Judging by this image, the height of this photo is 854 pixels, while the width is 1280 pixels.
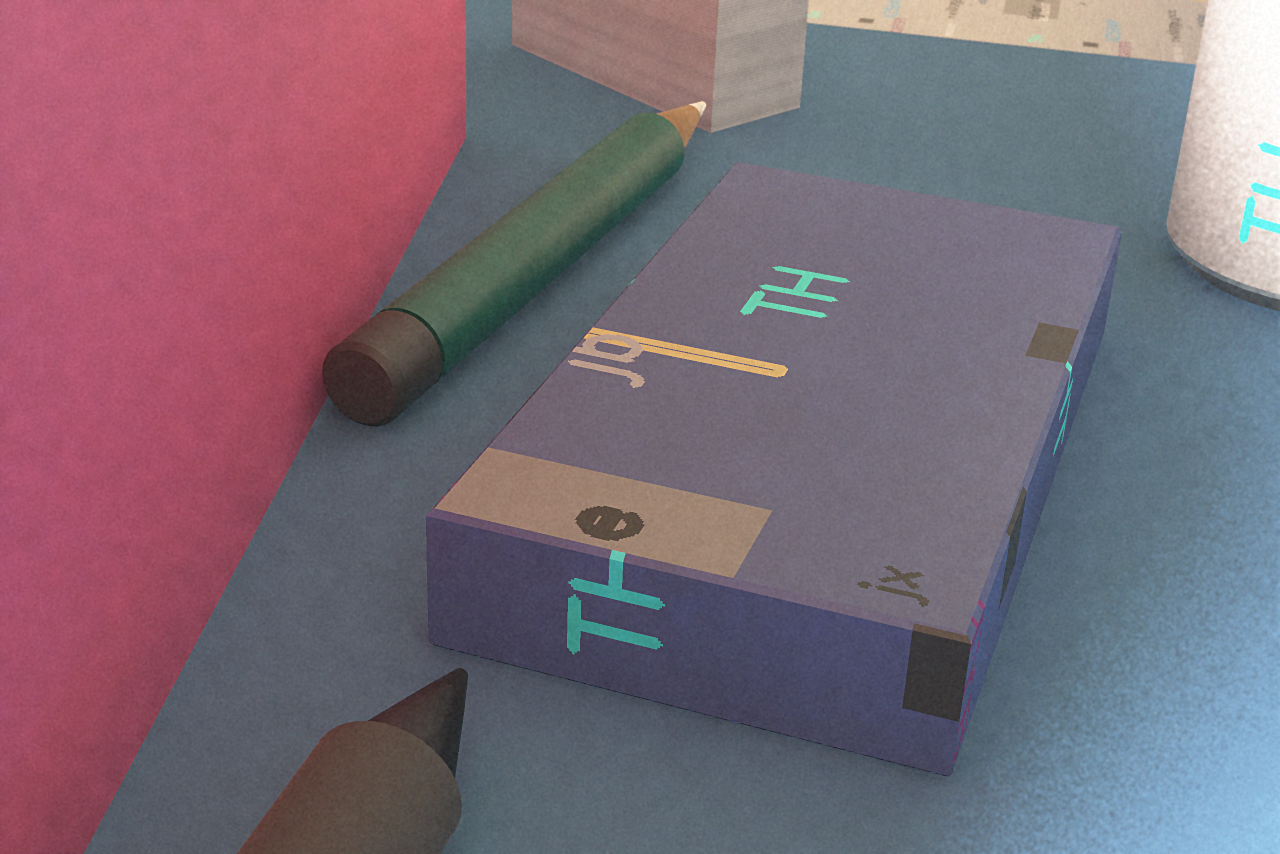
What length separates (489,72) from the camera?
0.429m

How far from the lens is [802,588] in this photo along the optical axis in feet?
0.726

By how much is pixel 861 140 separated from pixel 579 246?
0.092 meters

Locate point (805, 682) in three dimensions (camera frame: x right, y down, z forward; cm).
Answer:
(1.9, 3.0, 22.5)

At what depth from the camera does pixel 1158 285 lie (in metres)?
0.345

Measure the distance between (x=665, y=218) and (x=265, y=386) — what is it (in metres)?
0.119

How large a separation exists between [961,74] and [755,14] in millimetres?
66

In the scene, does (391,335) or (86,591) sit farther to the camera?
(391,335)

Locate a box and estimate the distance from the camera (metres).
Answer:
(789, 465), 0.245 metres

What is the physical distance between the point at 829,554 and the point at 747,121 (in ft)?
0.648

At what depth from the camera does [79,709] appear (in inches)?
8.00

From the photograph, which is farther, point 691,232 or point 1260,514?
point 691,232

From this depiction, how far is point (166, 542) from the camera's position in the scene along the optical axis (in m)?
0.227

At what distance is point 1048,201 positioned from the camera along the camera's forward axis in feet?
1.237

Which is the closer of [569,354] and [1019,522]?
[1019,522]

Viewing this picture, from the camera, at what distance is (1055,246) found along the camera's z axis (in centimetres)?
30.8

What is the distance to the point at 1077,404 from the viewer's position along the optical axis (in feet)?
0.982

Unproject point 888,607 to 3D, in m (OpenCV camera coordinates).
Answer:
(0.028, 0.021, 0.219)
